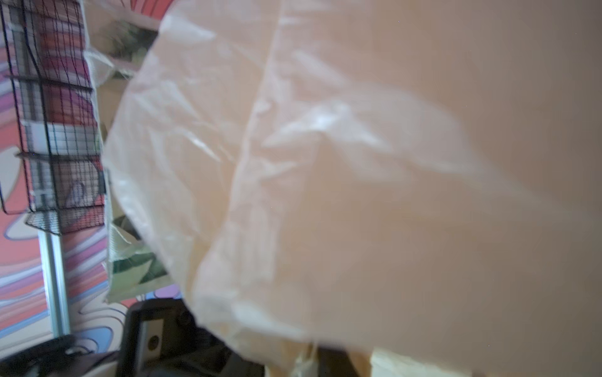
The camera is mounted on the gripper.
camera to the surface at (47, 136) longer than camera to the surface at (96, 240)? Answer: no
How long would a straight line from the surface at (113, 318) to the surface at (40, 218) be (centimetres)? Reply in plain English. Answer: The distance of the surface at (113, 318) from the surface at (40, 218) is about 31.4 cm.
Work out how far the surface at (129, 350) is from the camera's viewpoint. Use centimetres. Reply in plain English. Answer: Along the camera's viewing axis, the surface at (129, 350) is 9.9 cm out.
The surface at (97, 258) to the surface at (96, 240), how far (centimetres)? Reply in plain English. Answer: distance from the surface at (97, 258) to the surface at (96, 240) is roughly 4.7 cm
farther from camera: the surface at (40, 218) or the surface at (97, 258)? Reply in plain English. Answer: Given the surface at (40, 218) and the surface at (97, 258), the farther one from the lens is the surface at (97, 258).
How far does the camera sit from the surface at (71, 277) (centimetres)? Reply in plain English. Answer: The surface at (71, 277) has a depth from the camera of 50.2 cm.
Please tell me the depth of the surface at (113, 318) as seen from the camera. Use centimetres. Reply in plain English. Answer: In camera coordinates, the surface at (113, 318) has a depth of 57.7 cm.
